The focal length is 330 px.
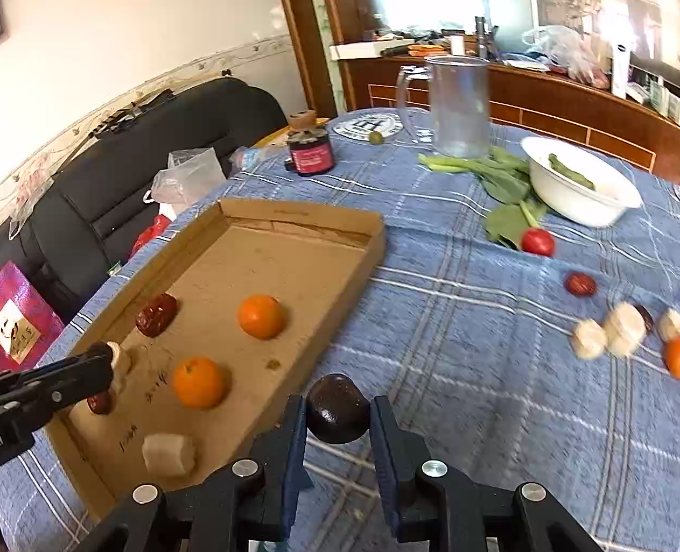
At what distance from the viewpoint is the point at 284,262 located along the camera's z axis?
0.306 metres

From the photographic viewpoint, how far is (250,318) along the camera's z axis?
0.229 metres

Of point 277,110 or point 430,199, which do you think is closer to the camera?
point 430,199

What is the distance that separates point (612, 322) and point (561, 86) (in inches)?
30.50

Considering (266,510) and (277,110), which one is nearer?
(266,510)

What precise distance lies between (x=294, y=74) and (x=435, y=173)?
1.430 meters

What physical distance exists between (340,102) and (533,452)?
5.156 feet

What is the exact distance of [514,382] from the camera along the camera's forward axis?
183 millimetres

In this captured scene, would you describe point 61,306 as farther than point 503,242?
Yes

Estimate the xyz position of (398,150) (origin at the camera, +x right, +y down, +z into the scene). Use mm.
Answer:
(85, -187, 460)

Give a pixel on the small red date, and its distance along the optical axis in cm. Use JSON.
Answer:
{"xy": [100, 402], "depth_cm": 20.3}

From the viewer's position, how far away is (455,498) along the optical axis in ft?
0.196

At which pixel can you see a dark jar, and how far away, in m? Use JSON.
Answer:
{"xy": [310, 155], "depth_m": 0.422}

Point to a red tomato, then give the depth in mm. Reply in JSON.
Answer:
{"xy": [537, 241], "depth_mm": 248}

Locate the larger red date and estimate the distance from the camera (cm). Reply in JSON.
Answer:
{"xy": [156, 313], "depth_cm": 26.1}

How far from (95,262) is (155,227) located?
37.7 cm

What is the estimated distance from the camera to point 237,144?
1150mm

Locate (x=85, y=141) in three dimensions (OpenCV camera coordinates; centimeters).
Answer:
(-93.7, -54.6, 89.6)

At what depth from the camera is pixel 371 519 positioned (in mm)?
140

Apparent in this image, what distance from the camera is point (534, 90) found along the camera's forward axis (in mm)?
665

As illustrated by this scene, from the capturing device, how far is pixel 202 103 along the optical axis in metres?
1.049

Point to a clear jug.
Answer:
[460, 106]

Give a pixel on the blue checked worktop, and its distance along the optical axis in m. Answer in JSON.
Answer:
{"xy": [500, 432], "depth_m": 0.162}
